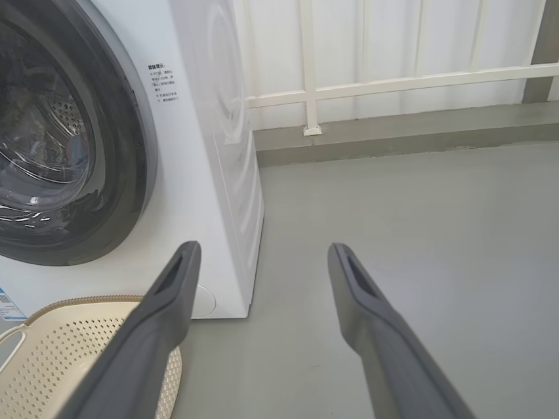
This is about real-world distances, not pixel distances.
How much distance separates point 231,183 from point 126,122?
0.705 ft

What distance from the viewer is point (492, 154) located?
1121mm

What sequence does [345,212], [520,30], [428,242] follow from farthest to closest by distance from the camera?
[520,30] > [345,212] > [428,242]

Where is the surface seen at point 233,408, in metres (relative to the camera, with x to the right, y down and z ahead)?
(-0.071, 0.306, 0.497)

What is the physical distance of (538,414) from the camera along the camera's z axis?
0.450 metres

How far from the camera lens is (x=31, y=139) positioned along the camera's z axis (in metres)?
0.544

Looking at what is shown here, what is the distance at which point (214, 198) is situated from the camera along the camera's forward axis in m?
0.472

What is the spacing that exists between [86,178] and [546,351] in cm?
75.2

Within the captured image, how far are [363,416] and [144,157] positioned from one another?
0.469 metres

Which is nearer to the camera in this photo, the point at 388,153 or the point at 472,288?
the point at 472,288

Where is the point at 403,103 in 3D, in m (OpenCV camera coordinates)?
(0.478, -0.412, 1.272)

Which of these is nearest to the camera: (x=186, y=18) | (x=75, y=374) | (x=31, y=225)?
(x=186, y=18)

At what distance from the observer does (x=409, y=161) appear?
1.148 m

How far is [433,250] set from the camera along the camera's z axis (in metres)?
0.756

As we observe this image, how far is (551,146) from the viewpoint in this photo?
1.126 meters

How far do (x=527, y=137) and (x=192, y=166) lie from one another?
122.0 cm

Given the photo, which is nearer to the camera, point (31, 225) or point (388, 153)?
point (31, 225)

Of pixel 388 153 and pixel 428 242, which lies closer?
pixel 428 242

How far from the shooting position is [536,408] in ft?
1.498

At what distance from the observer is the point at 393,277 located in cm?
69.8

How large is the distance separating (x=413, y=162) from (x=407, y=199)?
245 mm

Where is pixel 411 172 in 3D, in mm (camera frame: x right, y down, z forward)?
(427, -120, 1078)

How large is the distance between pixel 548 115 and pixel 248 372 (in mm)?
1344
